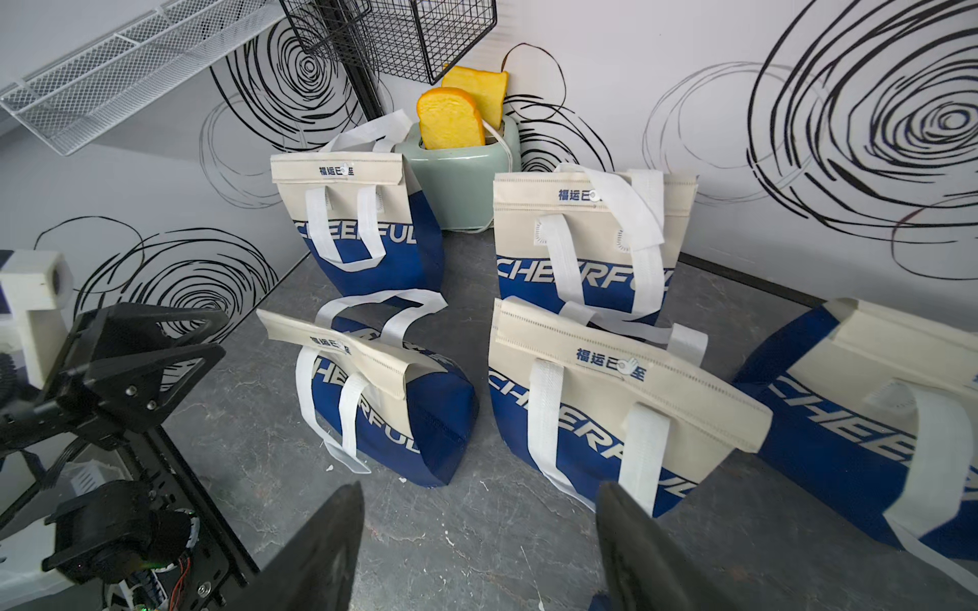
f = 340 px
Does the bag seen at x=358, y=367 lie on the left-hand or right-hand side of the gripper?
left

How far is the white handle seen at x=368, y=200 from the fingertips, broken down into sideways, up-down and forward-back, in centimeters?
left by 14.5 cm, up by 0.4 cm, forward by 38.1 cm

I need the approach-axis distance from the fingertips to the bag seen at x=358, y=367. Use centimeters.
roughly 19.6 cm

